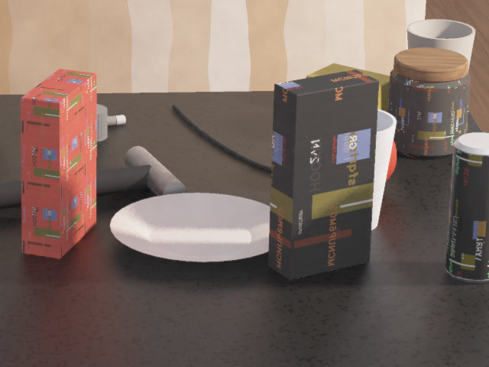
Could you tell me how far apart the box at [322, 173] and the point at [433, 132] really are (m)?

0.35 meters.

Report the depth value at the jar at [429, 101]. (Unit: m)

2.36 meters.

What's the camera depth reading for the box at [322, 173] (m)?

2.05 meters.

Depth-wise, the point at [286, 205] or the point at [433, 132]: which comes first?

The point at [286, 205].

By what amount is the point at [353, 53] deeper than the plate at [195, 227] (m)?

0.65 meters.

Hey, which is nearer the camera, the point at [59, 212] or the point at [270, 105]?

The point at [59, 212].

camera to the point at [312, 170] distance pls
(Unit: m)

2.05 meters.

